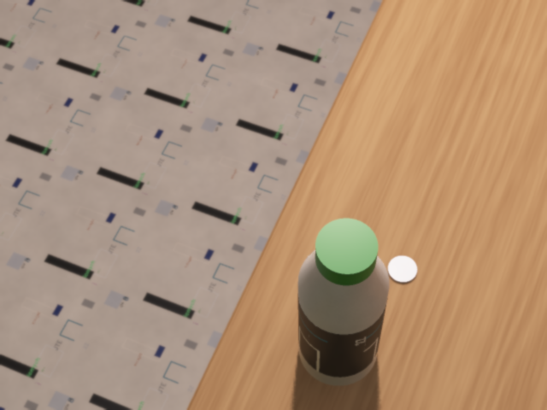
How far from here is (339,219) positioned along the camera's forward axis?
0.472 metres

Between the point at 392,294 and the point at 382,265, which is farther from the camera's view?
the point at 392,294

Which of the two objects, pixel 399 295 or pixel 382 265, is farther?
pixel 399 295

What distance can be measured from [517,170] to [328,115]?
0.430 feet

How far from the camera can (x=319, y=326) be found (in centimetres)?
50.2

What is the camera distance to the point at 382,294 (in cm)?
49.1

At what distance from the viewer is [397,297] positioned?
1.960 ft

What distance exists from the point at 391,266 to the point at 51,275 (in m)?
0.871

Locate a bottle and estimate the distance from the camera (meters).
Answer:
(342, 303), 0.480 meters

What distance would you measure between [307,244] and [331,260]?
6.12 inches

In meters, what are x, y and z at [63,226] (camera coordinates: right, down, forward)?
(-0.306, 0.032, 1.421)

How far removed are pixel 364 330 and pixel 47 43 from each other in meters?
1.209

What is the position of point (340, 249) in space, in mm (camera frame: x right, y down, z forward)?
(32, 21, 464)

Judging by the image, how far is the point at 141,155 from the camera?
1.478m

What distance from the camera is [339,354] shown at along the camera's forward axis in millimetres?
525

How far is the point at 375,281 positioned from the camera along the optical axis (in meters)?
0.482

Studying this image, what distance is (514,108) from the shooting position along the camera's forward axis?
0.664 metres

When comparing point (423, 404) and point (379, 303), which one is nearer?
point (379, 303)
